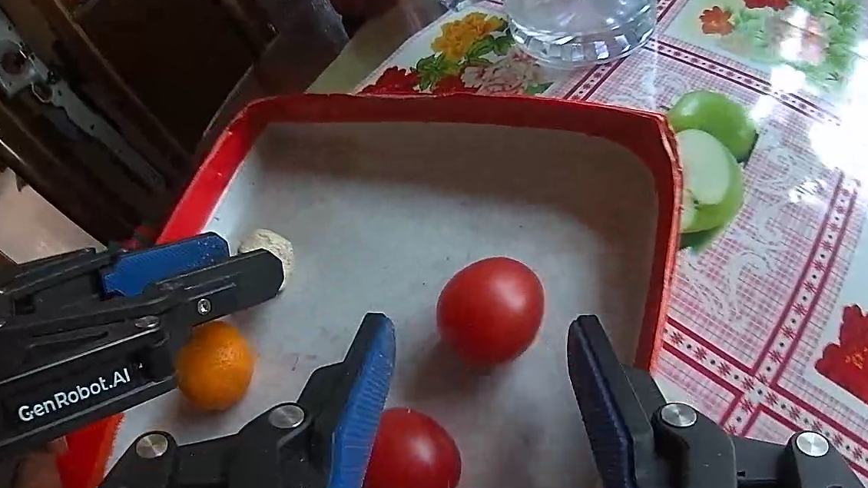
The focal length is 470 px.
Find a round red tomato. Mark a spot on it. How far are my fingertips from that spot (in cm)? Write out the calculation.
Where the fingertips would meet: pixel (481, 334), depth ≈ 12.9 cm
Round red tomato: pixel (490, 310), depth ≈ 13.0 cm
Ahead = object depth − fingertip depth = 13.0 − 12.9 = 0.1 cm
Right of the fingertips ≈ 0.3 cm
Down from the fingertips ≈ -0.7 cm
Straight-line distance = √(ahead² + right² + down²) = √(0.1² + 0.3² + (-0.7)²) = 0.8 cm
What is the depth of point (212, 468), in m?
0.064
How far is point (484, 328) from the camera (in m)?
0.129
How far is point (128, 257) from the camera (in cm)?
15.2
